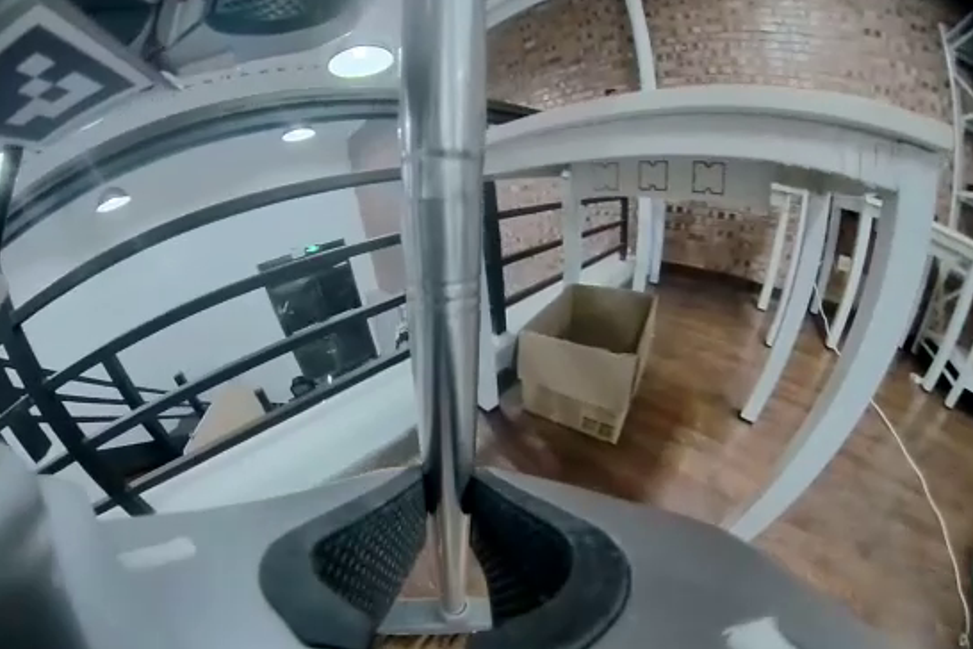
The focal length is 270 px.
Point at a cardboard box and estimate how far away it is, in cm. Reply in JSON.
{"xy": [583, 350], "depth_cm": 55.0}
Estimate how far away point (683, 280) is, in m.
1.470
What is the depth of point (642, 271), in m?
1.184
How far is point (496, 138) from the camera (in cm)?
37.4
